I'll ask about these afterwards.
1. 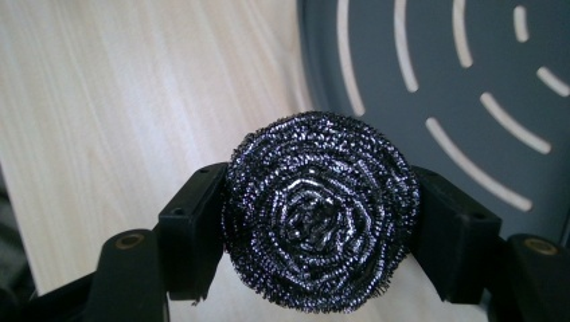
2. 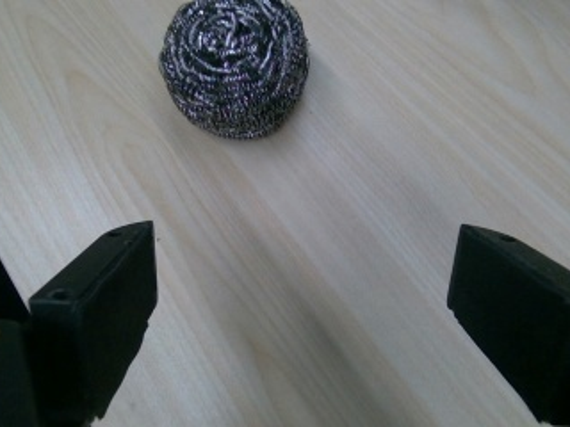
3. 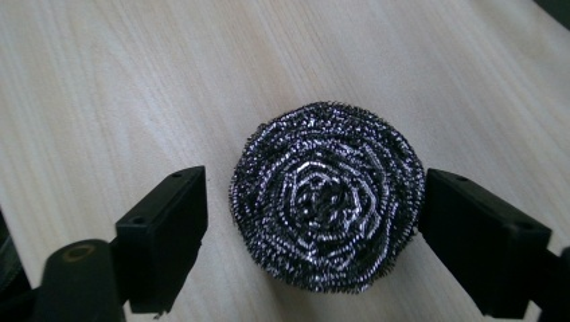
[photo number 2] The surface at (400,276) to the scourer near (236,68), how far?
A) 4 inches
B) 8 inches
A)
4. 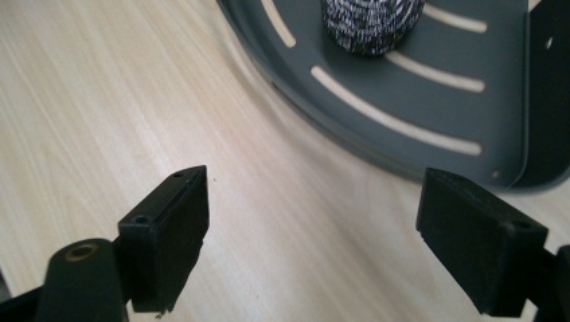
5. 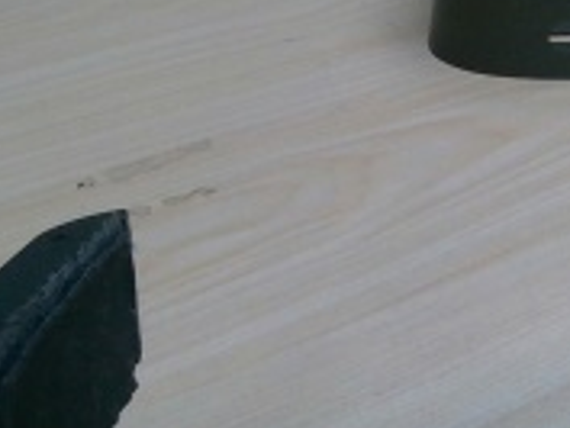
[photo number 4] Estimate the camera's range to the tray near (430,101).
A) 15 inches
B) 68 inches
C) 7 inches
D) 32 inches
C)
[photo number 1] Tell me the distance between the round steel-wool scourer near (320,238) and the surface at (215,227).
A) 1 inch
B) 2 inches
A)
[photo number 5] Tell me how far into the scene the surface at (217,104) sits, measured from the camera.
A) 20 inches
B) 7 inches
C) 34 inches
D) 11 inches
D)
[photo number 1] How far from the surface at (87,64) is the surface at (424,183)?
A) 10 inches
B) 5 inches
A)
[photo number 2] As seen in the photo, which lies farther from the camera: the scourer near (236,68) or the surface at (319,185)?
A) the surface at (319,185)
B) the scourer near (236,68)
A)
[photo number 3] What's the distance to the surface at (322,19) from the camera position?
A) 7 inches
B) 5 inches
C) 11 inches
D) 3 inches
B)
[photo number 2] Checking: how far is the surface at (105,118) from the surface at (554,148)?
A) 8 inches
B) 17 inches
A)
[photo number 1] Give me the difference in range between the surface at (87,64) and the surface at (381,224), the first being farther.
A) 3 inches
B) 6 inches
B)
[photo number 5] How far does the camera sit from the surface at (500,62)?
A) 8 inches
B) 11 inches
B)
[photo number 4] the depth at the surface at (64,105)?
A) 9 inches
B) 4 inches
A)
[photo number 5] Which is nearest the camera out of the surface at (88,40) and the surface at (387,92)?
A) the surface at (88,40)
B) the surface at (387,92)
B)
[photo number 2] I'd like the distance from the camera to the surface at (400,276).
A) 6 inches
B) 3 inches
A)
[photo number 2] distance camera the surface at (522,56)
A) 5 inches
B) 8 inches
B)
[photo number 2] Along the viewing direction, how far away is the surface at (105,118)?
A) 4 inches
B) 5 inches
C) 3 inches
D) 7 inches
D)
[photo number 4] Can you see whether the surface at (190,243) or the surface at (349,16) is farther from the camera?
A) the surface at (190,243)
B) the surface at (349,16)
B)
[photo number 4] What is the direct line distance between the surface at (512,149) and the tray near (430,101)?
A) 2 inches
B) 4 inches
A)
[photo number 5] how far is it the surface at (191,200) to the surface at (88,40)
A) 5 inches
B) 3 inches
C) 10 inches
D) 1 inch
A)
